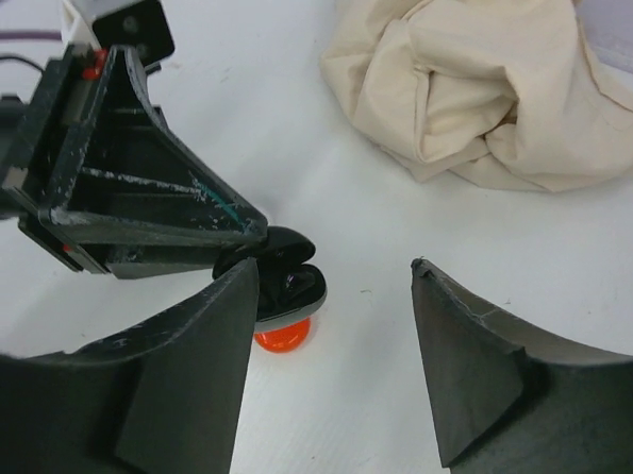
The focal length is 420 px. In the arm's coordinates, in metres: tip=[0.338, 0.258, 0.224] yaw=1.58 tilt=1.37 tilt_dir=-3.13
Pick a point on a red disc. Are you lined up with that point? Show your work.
Red disc: pixel (284, 340)
Going straight down, the gripper lands at: (336, 361)
Error right in the picture ≈ -0.041 m
Error up in the picture ≈ 0.013 m
Picture right, in the arm's axes = (cos(yaw), sin(yaw)) = (cos(1.58), sin(1.58)) = (-0.009, 1.000)
Picture up, in the arm's axes = (-sin(yaw), cos(yaw)) = (-1.000, -0.009)
Move = error right × picture right + error up × picture up = -0.041 × (-0.009, 1.000) + 0.013 × (-1.000, -0.009) = (-0.013, -0.041) m
Goal = tip + move = (0.338, 0.258) + (-0.013, -0.041) = (0.325, 0.217) m
Distance to move = √((-0.013)² + (-0.041)²) = 0.043 m
Lined up (within 0.02 m)? 0.043 ≥ 0.02, so no
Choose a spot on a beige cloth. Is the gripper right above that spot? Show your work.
Beige cloth: pixel (462, 65)
Going straight down, the gripper lands at: (336, 361)
Error right in the picture ≈ 0.105 m
Error up in the picture ≈ 0.224 m
Picture right, in the arm's axes = (cos(yaw), sin(yaw)) = (cos(1.58), sin(1.58)) = (-0.009, 1.000)
Picture up, in the arm's axes = (-sin(yaw), cos(yaw)) = (-1.000, -0.009)
Move = error right × picture right + error up × picture up = 0.105 × (-0.009, 1.000) + 0.224 × (-1.000, -0.009) = (-0.225, 0.103) m
Goal = tip + move = (0.338, 0.258) + (-0.225, 0.103) = (0.113, 0.361) m
Distance to move = √((-0.225)² + 0.103²) = 0.247 m
Lined up (within 0.02 m)? 0.247 ≥ 0.02, so no
